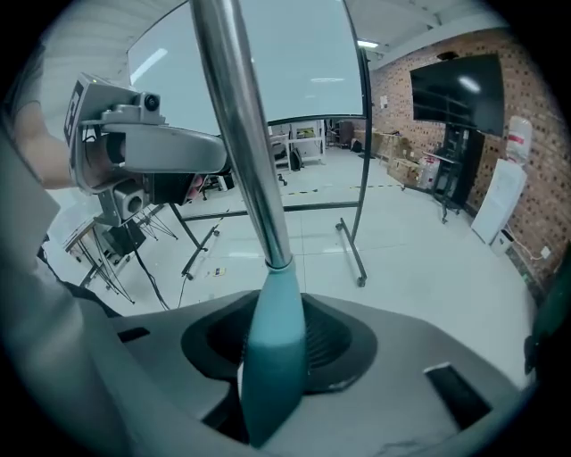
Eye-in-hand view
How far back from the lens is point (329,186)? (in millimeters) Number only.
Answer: 1808
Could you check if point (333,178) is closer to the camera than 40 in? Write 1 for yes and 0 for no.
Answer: 0
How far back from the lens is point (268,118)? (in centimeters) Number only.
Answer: 47.1
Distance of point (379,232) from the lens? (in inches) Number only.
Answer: 38.7
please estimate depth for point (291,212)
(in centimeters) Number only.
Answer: 141.1
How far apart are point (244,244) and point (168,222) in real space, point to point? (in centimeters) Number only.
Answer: 166.8
